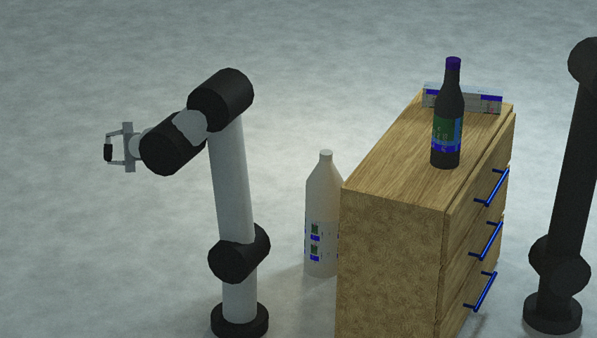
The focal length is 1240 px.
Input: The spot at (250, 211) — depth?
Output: 2.56 m.
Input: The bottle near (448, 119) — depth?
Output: 2.46 m.
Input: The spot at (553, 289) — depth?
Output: 2.65 m.
